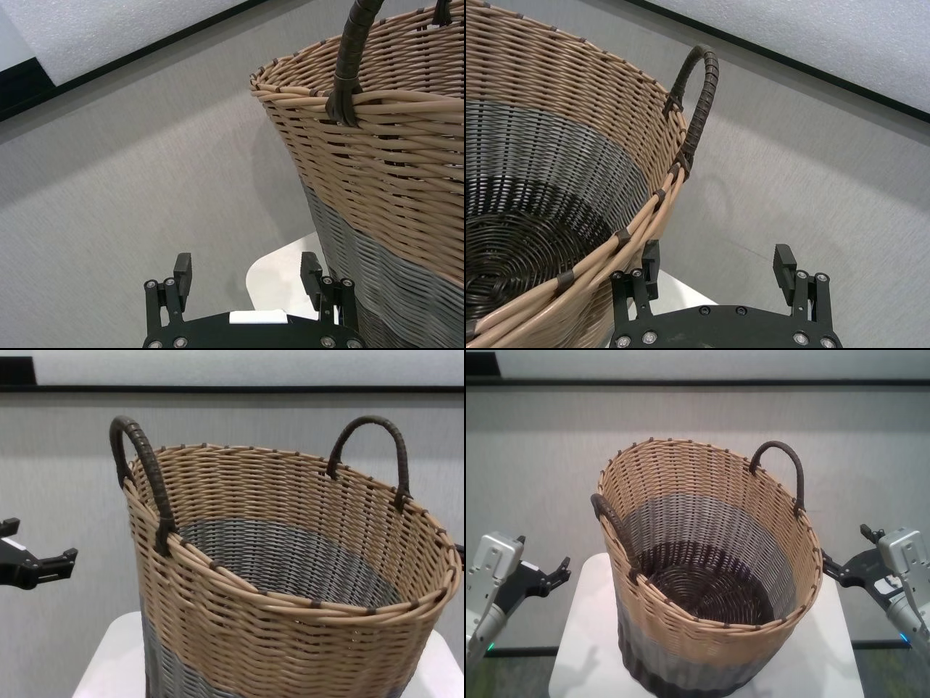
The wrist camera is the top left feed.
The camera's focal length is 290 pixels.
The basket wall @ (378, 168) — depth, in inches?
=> Depth: 6.9 inches.
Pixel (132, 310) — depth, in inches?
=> Depth: 24.2 inches.
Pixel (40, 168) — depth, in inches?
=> Depth: 18.2 inches.
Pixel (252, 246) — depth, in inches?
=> Depth: 25.7 inches.
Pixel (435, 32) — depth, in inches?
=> Depth: 14.2 inches.
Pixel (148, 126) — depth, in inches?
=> Depth: 19.2 inches.
